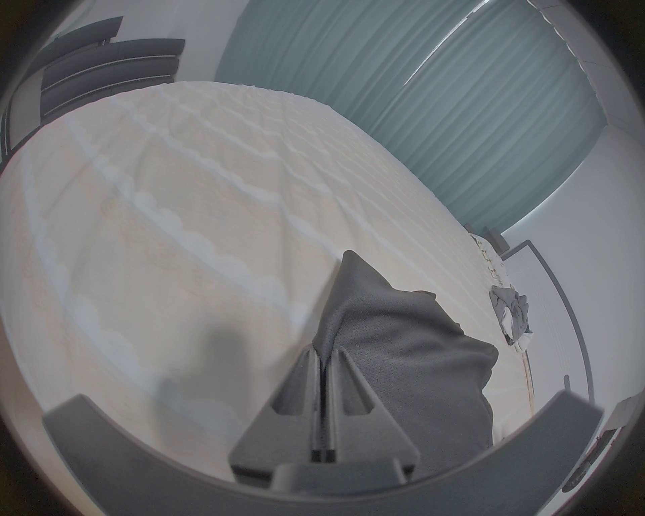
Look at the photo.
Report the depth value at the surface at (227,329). About 3.3 in.
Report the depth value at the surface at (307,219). About 6.7 in.
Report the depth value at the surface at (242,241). About 4.6 in.
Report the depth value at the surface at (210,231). About 4.2 in.
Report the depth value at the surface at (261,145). About 7.9 in.
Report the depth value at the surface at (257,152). About 7.4 in.
